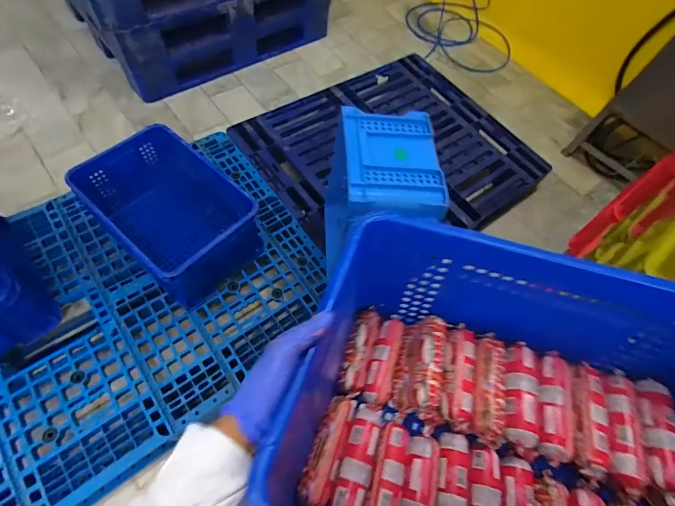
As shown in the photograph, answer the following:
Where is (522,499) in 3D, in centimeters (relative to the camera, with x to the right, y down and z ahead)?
(22.6, 30.1, 44.2)

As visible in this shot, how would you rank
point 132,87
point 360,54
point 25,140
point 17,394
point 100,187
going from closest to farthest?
point 17,394
point 100,187
point 25,140
point 132,87
point 360,54

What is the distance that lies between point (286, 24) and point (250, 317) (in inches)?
62.14

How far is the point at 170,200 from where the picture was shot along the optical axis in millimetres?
1286

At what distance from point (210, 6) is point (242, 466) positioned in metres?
1.881

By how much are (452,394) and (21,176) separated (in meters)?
1.854

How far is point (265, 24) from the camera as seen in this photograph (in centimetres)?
182.0

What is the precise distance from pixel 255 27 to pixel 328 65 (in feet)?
1.481

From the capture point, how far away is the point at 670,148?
160.9 centimetres

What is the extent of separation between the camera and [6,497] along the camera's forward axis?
90.2 cm

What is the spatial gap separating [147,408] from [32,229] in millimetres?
725

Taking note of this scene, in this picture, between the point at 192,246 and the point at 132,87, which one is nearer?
the point at 192,246

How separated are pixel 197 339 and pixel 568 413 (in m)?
1.005

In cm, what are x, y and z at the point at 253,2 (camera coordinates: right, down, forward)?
(-39.4, -117.4, 169.7)

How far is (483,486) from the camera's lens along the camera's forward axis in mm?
460

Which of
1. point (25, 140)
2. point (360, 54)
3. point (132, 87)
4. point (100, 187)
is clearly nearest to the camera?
point (100, 187)

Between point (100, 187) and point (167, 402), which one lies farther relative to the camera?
point (100, 187)

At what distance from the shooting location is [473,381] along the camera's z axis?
1.655 ft

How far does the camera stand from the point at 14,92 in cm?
170.9

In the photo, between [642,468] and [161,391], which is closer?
[642,468]

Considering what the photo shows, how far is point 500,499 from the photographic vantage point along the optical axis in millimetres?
453

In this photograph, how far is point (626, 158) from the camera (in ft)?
6.051

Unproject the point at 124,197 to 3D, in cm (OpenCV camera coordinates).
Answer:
(-73.3, -19.2, 124.5)
